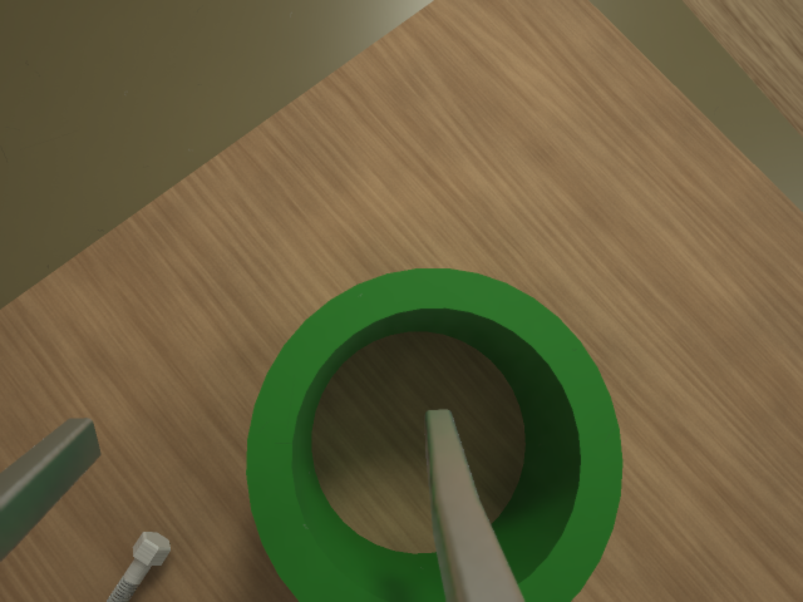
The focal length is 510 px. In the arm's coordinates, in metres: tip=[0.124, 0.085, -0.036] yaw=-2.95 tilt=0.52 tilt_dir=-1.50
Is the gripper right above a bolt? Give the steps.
Bolt: pixel (138, 568)
Going straight down, the gripper lands at: (272, 430)
Error right in the image: about -0.047 m
Error up in the image: about -0.043 m
Image right, in the arm's axes = (cos(yaw), sin(yaw)) = (cos(-2.95), sin(-2.95)) = (-0.982, -0.190)
Image up, in the arm's axes = (-sin(yaw), cos(yaw)) = (0.190, -0.982)
Move = error right * image right + error up * image up = -0.047 * (-0.982, -0.190) + (-0.043) * (0.190, -0.982) = (0.038, 0.051) m
New position = tip + move = (0.124, 0.085) + (0.038, 0.051) = (0.162, 0.136) m
Distance to move = sqrt(0.038^2 + 0.051^2) = 0.064 m
Lined up (within 0.02 m)? 0.064 >= 0.02, so no
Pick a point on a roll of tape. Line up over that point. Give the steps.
Roll of tape: pixel (550, 398)
Going straight down, the gripper lands at: (272, 430)
Error right in the image: about 0.079 m
Error up in the image: about 0.006 m
Image right, in the arm's axes = (cos(yaw), sin(yaw)) = (cos(-2.95), sin(-2.95)) = (-0.982, -0.190)
Image up, in the arm's axes = (-sin(yaw), cos(yaw)) = (0.190, -0.982)
Move = error right * image right + error up * image up = 0.079 * (-0.982, -0.190) + 0.006 * (0.190, -0.982) = (-0.076, -0.021) m
New position = tip + move = (0.124, 0.085) + (-0.076, -0.021) = (0.048, 0.064) m
Distance to move = sqrt((-0.076)^2 + (-0.021)^2) = 0.079 m
Lined up before moving (within 0.02 m)? 0.079 >= 0.02, so no
